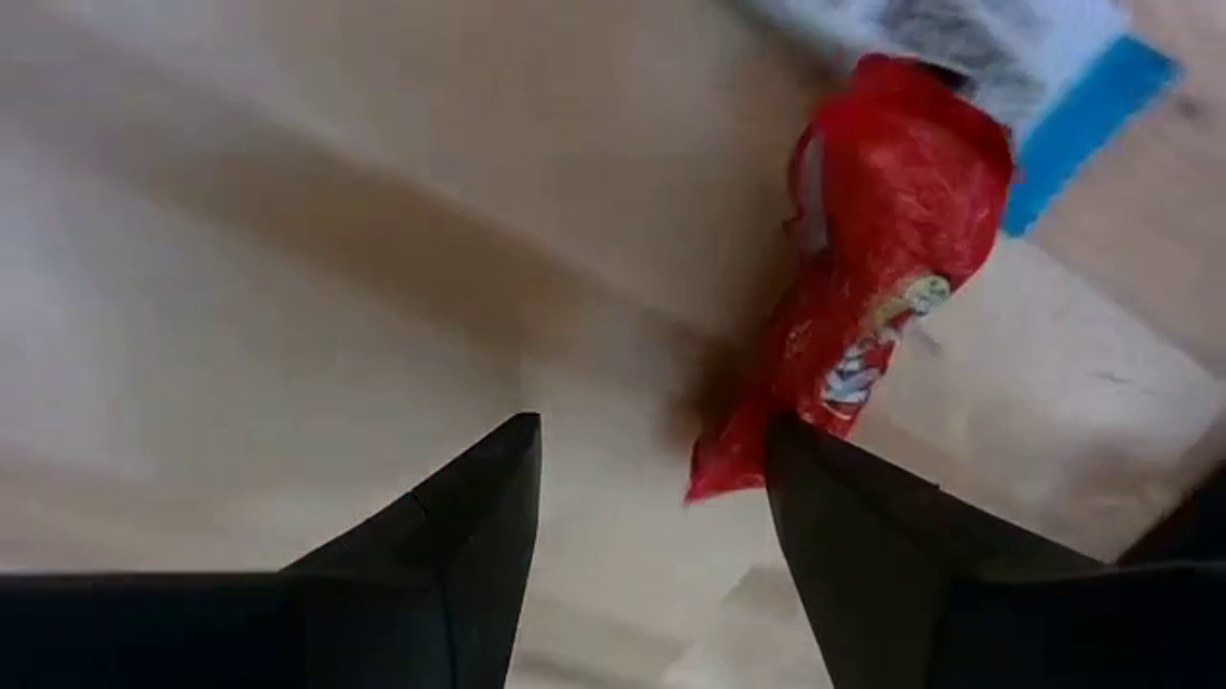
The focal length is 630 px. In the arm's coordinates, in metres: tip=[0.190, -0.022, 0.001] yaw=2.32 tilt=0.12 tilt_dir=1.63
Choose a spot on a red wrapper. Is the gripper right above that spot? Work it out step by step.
Red wrapper: pixel (901, 171)
Spot straight below the gripper: (656, 403)
Offset right in the picture ≈ 0.029 m
Offset up in the picture ≈ 0.048 m
Picture right, in the arm's axes = (cos(yaw), sin(yaw)) = (cos(2.32), sin(2.32)) = (-0.681, 0.732)
Picture up, in the arm's axes = (-sin(yaw), cos(yaw)) = (-0.732, -0.681)
Move = offset right · picture right + offset up · picture up = 0.029 · (-0.681, 0.732) + 0.048 · (-0.732, -0.681) = (-0.055, -0.011) m
Goal = tip + move = (0.190, -0.022) + (-0.055, -0.011) = (0.135, -0.033) m
Distance to move = √((-0.055)² + (-0.011)²) = 0.056 m
Lined up (within 0.02 m)? 0.056 ≥ 0.02, so no
